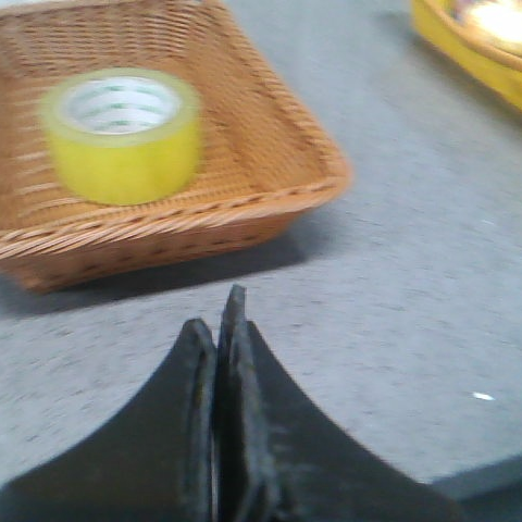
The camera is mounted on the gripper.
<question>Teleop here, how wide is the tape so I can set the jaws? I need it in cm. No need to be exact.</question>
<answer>Roughly 10 cm.</answer>
